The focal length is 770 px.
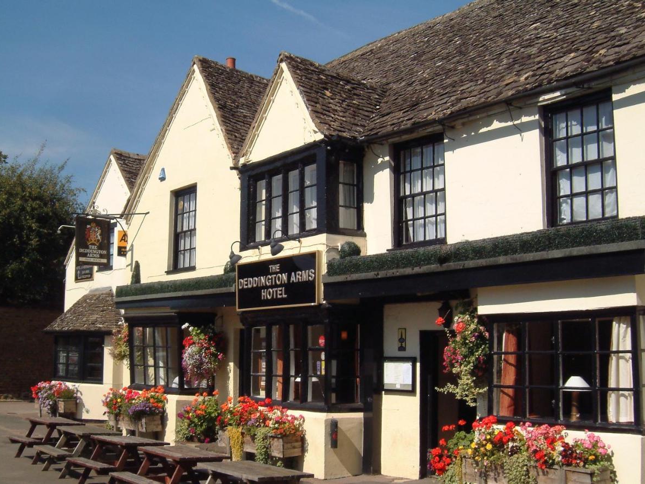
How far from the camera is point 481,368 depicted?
404 inches

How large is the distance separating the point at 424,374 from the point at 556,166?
13.0 ft

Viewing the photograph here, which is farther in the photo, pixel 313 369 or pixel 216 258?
pixel 216 258

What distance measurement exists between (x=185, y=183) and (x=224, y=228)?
2.09 m

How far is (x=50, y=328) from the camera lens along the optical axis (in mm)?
22327

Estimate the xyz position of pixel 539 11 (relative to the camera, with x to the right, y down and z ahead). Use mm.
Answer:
(3736, -3976, 13230)

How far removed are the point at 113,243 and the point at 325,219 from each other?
1048 cm

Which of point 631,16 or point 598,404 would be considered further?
point 631,16

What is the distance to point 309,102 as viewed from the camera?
43.2ft

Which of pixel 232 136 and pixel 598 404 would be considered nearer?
pixel 598 404

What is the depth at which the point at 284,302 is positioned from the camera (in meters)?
13.2

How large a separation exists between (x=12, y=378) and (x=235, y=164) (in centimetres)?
1815

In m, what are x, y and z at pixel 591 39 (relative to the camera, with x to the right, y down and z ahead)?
(3.69, -2.78, 10.50)

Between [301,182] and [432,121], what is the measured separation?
9.42 feet

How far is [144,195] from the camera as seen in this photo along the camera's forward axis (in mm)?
18965

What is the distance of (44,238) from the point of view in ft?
94.2

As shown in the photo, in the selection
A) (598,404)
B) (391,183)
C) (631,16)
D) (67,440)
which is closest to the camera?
(598,404)

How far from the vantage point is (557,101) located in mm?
10033

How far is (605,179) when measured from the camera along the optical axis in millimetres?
9459

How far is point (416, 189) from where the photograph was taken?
40.3ft

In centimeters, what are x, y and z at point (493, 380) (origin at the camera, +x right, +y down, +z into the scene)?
(222, 180, 994)

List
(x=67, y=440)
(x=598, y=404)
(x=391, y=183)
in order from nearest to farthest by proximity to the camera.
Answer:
(x=598, y=404) → (x=391, y=183) → (x=67, y=440)

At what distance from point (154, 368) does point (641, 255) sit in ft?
39.5
